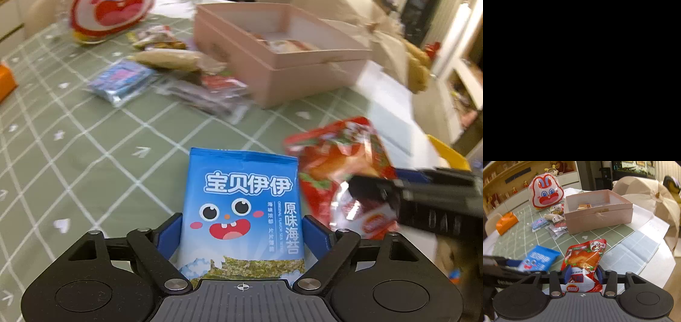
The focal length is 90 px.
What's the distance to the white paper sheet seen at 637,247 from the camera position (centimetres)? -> 19.4 cm
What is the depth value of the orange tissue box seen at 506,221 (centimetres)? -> 39.4 cm
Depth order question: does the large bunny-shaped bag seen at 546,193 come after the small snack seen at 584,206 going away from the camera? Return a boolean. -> true
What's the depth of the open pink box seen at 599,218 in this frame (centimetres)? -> 24.1 cm
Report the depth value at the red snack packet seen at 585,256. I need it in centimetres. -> 13.6 cm
